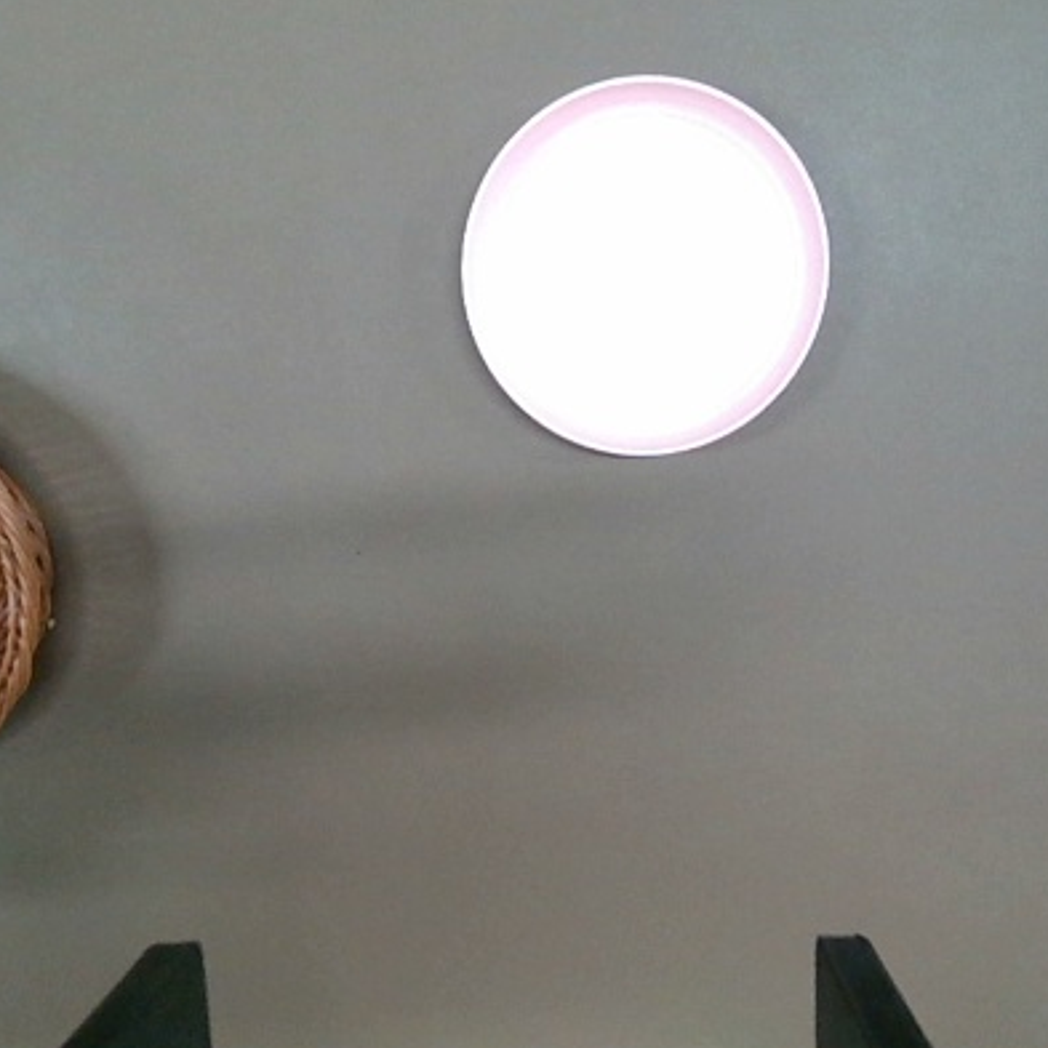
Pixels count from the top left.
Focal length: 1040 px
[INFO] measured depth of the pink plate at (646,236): 562 millimeters
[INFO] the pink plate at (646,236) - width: 197 millimeters
